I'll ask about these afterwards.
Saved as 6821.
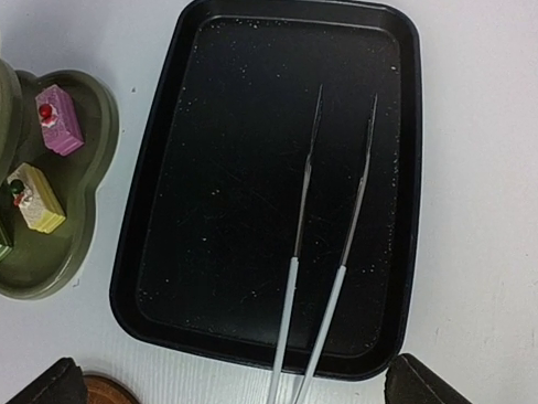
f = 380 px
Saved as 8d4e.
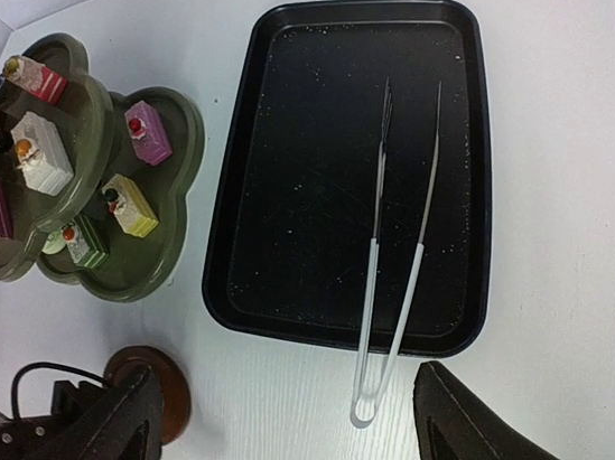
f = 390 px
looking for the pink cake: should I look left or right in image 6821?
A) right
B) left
B

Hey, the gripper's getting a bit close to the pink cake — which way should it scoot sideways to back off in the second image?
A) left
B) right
B

